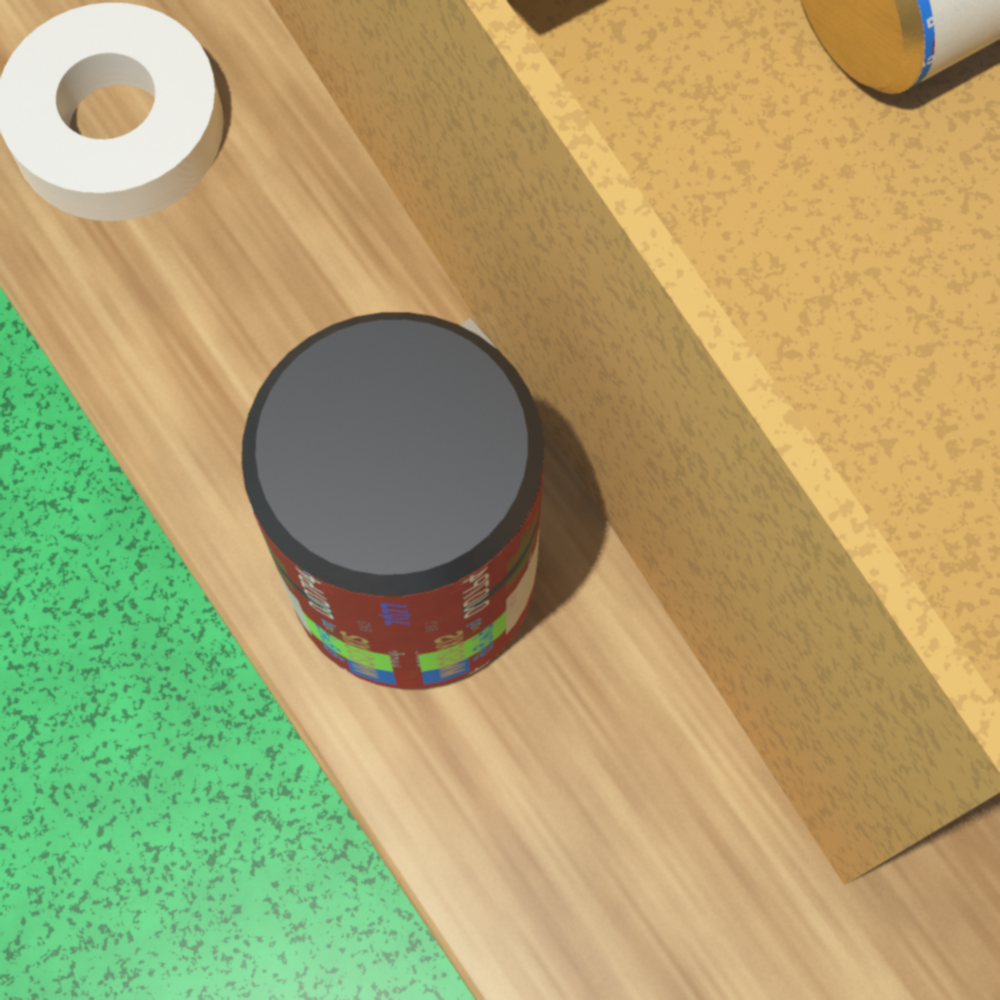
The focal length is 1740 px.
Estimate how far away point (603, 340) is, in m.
0.433
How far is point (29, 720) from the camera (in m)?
1.285
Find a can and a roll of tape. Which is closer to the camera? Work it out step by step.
Can: at (399, 495), depth ≈ 41.8 cm
Roll of tape: at (91, 65), depth ≈ 56.7 cm
Compare the depths: 41.8 < 56.7
Closer: can
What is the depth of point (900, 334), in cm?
54.8
